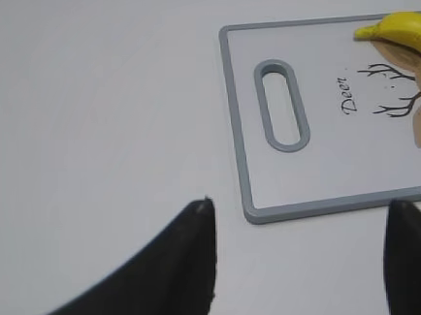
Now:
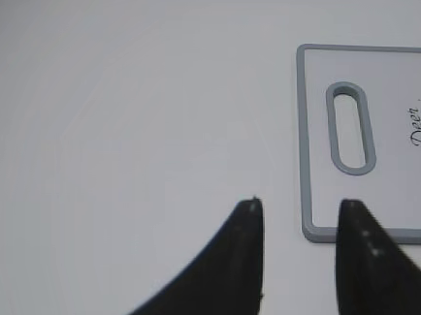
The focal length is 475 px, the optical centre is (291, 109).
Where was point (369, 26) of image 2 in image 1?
[289, 1]
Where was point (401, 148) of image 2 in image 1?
[333, 119]
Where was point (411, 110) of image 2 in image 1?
[340, 80]
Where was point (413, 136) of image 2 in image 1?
[344, 105]
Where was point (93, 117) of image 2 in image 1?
[6, 130]
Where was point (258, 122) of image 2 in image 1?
[187, 112]
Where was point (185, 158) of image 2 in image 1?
[114, 159]
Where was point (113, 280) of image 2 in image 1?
[50, 298]
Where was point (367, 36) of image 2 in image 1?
[288, 11]
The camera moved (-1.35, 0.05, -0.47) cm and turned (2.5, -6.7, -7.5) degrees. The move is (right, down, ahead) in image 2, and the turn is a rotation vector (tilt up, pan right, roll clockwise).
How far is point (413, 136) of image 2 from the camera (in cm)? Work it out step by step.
Same point in image 1: (344, 105)
Lens distortion: small
Corrected for the turn = (344, 105) rotated by (-2.5, 6.7, 7.5) degrees = (400, 137)
Parallax in x = 400 - 413 = -13 px
Pixels from centre = 400 - 291 = 109 px
Depth = (focal length * move right - pixels from centre * move ahead) / parallax = (475 * (-1.35) - 109 * (-0.47)) / (-13) = (-641.25 - (-51.23)) / (-13) = -590.02 / (-13) = 45.4 cm
